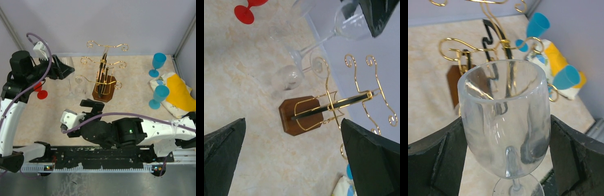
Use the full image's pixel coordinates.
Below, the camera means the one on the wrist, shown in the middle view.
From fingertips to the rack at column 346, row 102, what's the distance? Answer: 271 mm
